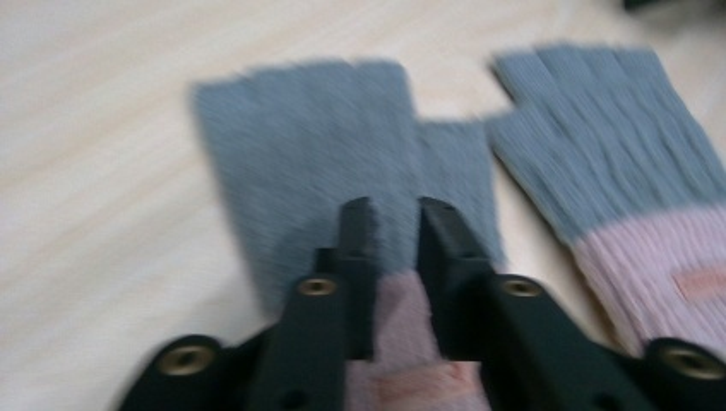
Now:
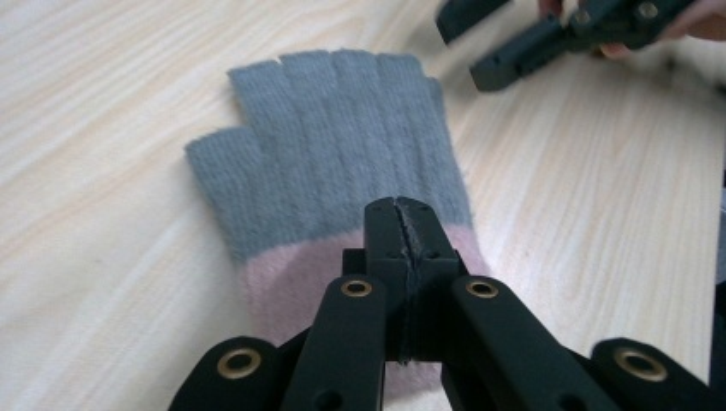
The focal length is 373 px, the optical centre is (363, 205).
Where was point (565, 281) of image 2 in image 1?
out of view
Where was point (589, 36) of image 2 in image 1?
moved
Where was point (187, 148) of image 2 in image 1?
moved
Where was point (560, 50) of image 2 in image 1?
moved
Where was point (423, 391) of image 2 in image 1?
hidden
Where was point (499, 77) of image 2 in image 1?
moved
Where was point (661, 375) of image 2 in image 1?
on the gripper
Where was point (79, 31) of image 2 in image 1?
out of view
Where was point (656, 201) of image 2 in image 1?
out of view
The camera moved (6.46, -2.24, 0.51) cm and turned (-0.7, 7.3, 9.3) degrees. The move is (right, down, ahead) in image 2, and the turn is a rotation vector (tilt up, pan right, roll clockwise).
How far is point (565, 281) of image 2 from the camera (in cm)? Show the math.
Same point in image 1: out of view, so can't triangulate
Depth by eye ≈ 17.2 cm
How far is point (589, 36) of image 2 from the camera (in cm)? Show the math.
Same point in image 1: it moved, so can't triangulate
Depth by eye ≈ 16.6 cm
